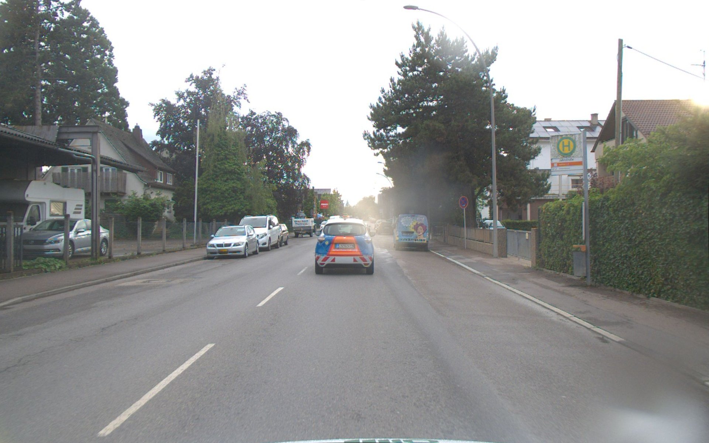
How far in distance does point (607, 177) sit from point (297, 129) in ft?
177

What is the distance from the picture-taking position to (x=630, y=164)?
1203 centimetres

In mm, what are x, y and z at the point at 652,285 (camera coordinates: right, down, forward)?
(5552, 1223, 11332)

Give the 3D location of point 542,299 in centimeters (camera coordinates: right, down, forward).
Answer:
(357, 152, 1169)

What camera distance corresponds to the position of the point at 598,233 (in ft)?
43.5

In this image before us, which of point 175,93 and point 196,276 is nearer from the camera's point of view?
point 196,276

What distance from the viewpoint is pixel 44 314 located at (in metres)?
10.8

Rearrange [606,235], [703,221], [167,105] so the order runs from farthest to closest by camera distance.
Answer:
[167,105] > [606,235] > [703,221]

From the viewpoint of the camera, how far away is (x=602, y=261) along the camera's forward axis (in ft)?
44.9

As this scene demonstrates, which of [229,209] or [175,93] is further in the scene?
[175,93]

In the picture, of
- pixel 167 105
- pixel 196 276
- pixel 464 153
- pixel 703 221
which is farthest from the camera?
pixel 167 105

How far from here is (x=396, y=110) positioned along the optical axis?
36252 mm

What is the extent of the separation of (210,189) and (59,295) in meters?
28.5

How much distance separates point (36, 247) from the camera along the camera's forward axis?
20.1m

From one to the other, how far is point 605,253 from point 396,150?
2378cm

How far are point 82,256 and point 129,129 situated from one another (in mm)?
43340

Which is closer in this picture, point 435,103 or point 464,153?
point 435,103

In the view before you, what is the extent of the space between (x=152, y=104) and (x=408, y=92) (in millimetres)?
36567

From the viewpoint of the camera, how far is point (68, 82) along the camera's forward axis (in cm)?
5913

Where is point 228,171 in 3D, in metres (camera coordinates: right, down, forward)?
(-9.36, -3.14, 42.44)

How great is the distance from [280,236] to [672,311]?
28340 mm

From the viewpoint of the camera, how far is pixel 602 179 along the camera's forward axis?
51.8 feet

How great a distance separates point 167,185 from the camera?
5553 centimetres
